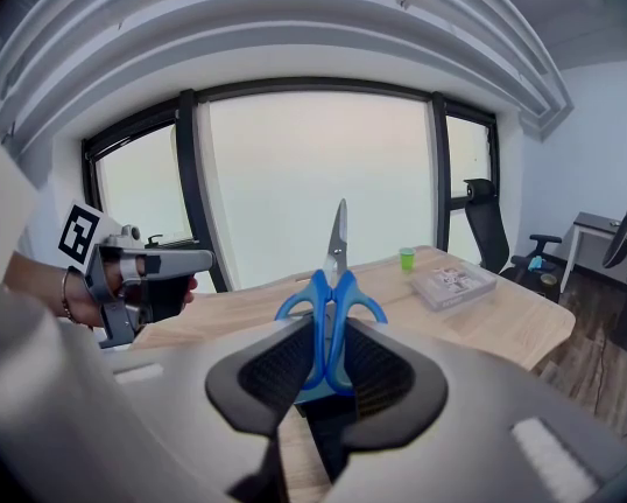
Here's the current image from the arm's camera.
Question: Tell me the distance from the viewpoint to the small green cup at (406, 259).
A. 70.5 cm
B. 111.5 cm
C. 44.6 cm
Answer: A.

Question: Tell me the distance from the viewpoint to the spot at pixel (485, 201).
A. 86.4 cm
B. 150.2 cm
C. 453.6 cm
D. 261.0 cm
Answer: A.

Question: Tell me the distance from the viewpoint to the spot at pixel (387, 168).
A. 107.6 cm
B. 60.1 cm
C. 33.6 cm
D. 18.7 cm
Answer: A.

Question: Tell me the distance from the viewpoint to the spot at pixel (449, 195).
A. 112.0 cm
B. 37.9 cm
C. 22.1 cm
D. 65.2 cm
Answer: A.

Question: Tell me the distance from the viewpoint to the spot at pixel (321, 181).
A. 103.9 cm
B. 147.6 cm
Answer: A.

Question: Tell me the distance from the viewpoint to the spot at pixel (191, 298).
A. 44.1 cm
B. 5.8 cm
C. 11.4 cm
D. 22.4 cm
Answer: D.

